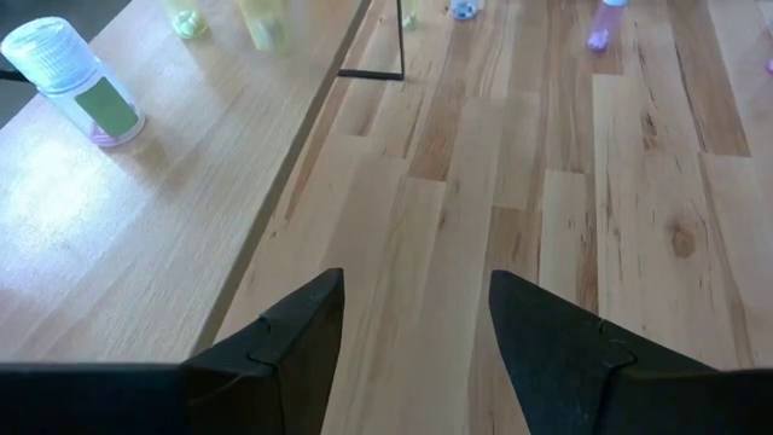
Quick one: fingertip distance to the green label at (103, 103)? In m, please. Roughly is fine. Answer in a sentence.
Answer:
The straight-line distance between the gripper tips and the green label at (103, 103) is 0.21m.
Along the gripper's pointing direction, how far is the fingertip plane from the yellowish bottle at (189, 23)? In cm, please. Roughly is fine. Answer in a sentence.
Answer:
The forward distance from the fingertips along the gripper's axis to the yellowish bottle at (189, 23) is 21cm.
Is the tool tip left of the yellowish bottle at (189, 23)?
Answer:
no
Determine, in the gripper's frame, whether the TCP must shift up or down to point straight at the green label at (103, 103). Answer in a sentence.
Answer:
For pointing at the green label at (103, 103), the required vertical shift in the end effector's frame is up.
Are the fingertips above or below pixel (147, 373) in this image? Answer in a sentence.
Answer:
The fingertips appear above pixel (147, 373) in the image.
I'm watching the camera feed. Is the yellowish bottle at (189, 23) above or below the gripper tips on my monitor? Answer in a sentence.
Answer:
The yellowish bottle at (189, 23) appears above the gripper tips in the 2D image.
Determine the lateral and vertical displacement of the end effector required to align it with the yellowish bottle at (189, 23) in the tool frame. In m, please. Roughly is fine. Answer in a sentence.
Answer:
To line the gripper up with the yellowish bottle at (189, 23) in its own frame, it should move 0.15m left and 0.09m up.
